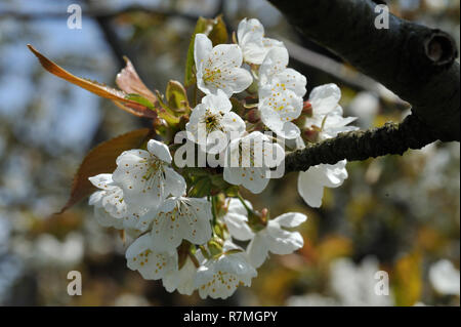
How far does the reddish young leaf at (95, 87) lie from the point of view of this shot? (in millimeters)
Approx. 331 mm
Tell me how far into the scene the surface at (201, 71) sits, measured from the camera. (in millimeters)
Approx. 331 mm
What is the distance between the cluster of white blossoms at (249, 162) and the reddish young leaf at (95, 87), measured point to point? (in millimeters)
Approx. 82 mm
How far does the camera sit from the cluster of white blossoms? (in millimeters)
Approx. 322 mm
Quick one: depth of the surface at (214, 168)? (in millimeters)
Approx. 331 mm
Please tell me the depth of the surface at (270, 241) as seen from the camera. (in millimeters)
Approx. 374 mm
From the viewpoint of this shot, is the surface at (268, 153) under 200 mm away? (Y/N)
N
